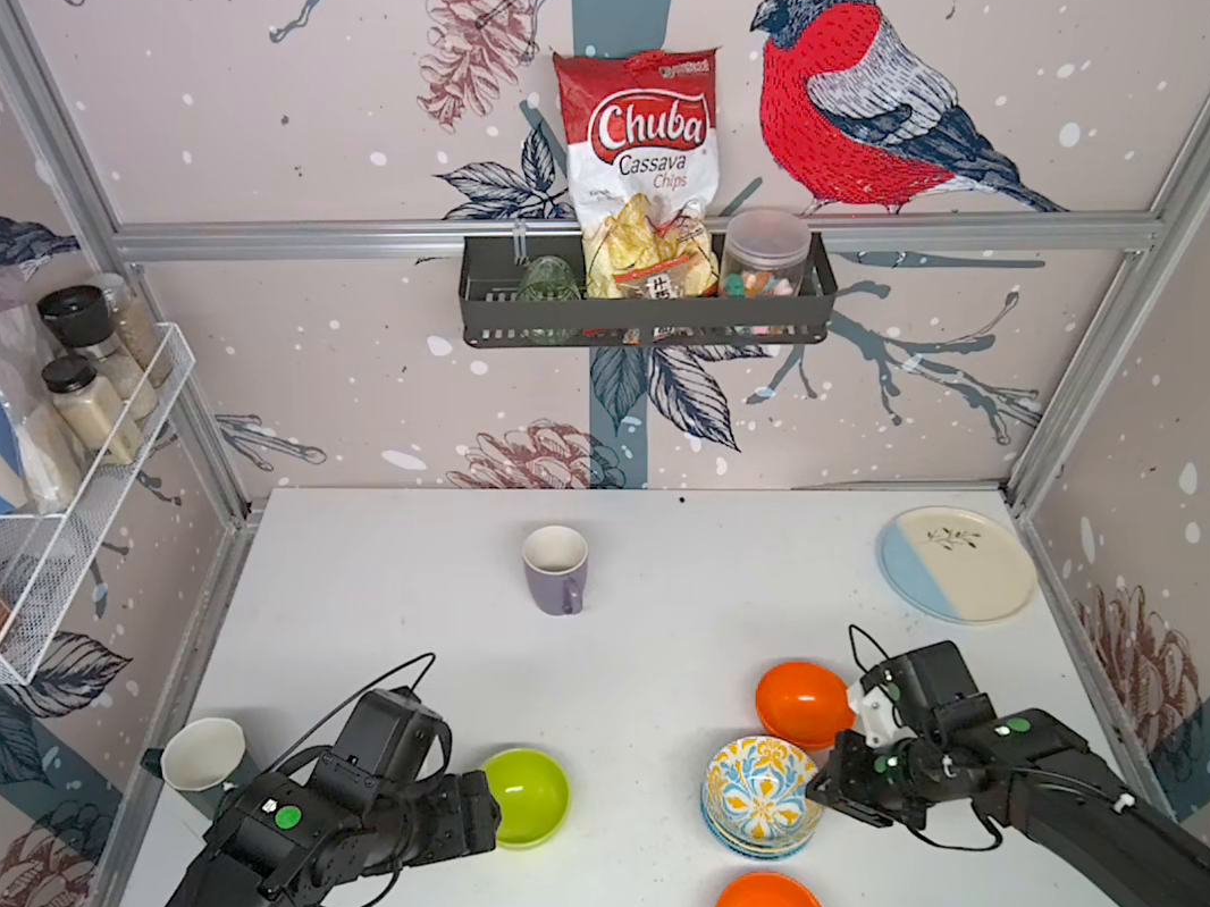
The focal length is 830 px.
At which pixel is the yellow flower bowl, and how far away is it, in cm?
(756, 848), 81.7 cm
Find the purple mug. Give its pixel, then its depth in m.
(555, 569), 1.023 m
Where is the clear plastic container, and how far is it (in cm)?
(766, 248), 83.0 cm
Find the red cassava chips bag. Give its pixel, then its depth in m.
(641, 129), 0.804 m
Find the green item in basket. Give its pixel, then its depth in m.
(537, 285), 0.934 m
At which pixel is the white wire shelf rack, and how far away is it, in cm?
(24, 555), 75.7 cm
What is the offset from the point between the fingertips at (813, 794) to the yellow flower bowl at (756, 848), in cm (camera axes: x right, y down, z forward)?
-6.2, 4.8, -2.2
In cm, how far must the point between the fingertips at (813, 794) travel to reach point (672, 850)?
16.7
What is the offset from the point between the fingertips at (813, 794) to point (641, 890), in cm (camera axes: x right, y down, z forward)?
-17.2, 10.9, 2.9
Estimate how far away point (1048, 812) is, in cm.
55.7
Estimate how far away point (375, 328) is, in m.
1.070
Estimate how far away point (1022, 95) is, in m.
0.870
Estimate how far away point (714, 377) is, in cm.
115.9
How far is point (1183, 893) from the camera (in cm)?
47.4
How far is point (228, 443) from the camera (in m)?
1.196
